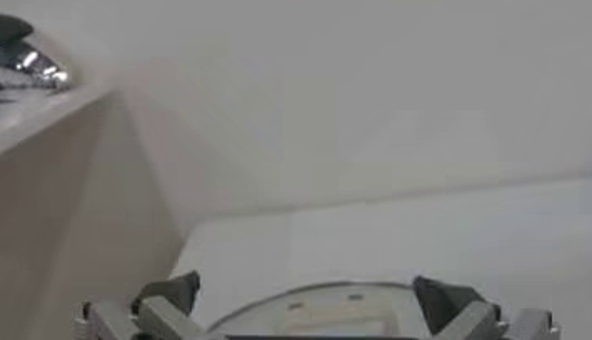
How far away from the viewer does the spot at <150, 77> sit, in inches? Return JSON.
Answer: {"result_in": 26.8}
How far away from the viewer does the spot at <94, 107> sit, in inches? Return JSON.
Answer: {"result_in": 27.4}
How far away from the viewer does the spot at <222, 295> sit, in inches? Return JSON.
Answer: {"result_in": 21.6}
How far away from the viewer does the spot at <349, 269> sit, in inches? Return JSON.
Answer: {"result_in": 22.4}
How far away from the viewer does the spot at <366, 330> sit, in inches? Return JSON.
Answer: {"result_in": 15.0}
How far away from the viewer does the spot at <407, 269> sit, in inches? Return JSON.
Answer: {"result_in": 21.6}
